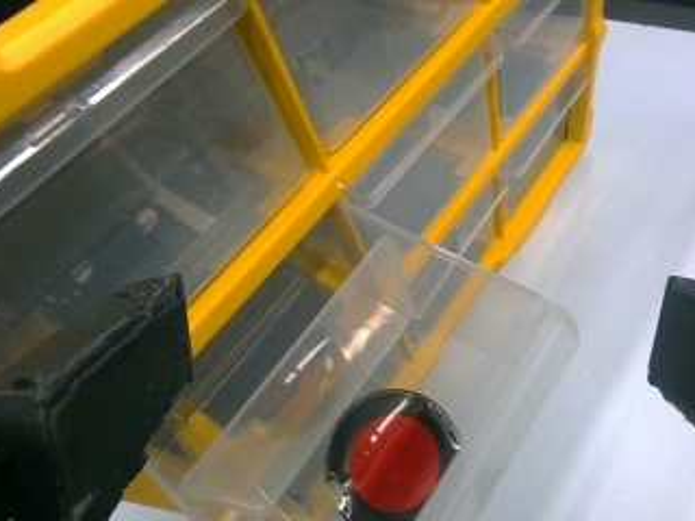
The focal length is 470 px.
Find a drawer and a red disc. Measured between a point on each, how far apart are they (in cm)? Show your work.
Drawer: pixel (120, 192), depth ≈ 13.0 cm
Red disc: pixel (396, 461), depth ≈ 20.2 cm
Gap in the image plane ≈ 13.1 cm
Depth gap = 20.2 - 13.0 = 7.2 cm
Total distance = √(gap in the image plane² + depth gap²) = √(13.1² + 7.2²) = 14.9 cm
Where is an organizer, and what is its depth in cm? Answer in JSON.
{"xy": [413, 346], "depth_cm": 22.8}
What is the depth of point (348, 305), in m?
0.186
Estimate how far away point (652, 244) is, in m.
0.372
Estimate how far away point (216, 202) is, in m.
0.156
